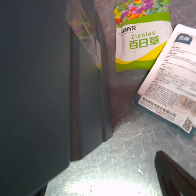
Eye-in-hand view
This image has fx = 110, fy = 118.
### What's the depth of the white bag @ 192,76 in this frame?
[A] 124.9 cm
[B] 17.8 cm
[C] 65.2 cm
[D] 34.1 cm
B

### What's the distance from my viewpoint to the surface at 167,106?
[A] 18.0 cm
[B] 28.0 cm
A

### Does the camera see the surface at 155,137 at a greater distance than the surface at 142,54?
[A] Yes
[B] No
B

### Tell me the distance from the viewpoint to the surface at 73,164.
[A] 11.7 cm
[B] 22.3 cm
B

